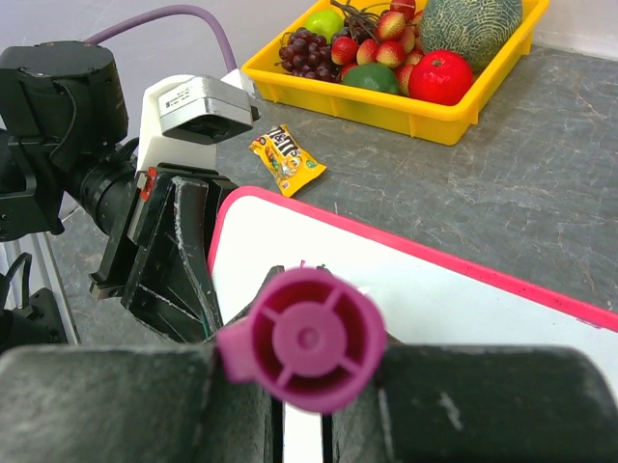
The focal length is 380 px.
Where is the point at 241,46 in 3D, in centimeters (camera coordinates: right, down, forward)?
(-12.3, -35.0, 70.8)

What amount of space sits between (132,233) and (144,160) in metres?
0.045

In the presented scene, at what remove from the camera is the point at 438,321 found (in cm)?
16.9

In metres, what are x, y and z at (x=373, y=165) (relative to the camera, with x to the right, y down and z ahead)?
(0.082, -0.083, 0.472)

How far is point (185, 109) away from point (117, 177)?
0.282 ft

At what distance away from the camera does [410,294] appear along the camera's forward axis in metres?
0.175

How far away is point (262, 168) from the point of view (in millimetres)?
533

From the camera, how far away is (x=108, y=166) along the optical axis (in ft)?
0.856

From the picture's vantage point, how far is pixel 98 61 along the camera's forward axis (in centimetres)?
23.4

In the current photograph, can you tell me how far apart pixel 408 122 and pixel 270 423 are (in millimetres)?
447

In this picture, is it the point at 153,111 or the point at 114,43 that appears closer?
the point at 153,111

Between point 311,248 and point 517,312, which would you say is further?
point 311,248

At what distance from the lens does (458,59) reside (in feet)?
1.438

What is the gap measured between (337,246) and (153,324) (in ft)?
0.442

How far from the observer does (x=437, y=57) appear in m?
0.442

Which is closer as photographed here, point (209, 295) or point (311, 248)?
point (311, 248)

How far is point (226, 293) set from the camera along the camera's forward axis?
22.8cm

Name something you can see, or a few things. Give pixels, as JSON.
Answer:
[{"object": "marker", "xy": [307, 338]}]
